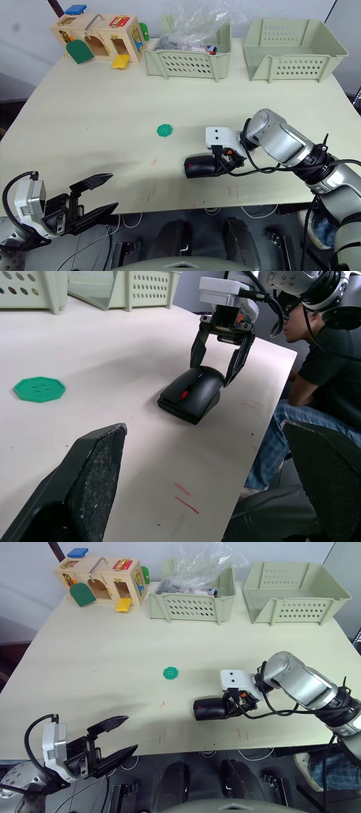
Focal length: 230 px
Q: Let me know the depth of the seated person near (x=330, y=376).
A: In camera coordinates, the seated person near (x=330, y=376) has a depth of 33.5 inches.
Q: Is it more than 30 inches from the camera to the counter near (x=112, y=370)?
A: no
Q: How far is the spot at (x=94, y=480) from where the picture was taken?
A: The camera is separated from the spot at (x=94, y=480) by 2.7 inches.
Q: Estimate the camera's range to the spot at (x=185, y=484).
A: From where the picture was taken, the spot at (x=185, y=484) is about 7.4 inches away.
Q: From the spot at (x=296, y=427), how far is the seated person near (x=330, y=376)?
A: distance from the spot at (x=296, y=427) to the seated person near (x=330, y=376) is roughly 36.3 inches
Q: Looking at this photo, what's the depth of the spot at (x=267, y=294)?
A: As far as I can tell, the spot at (x=267, y=294) is 10.1 inches from the camera.
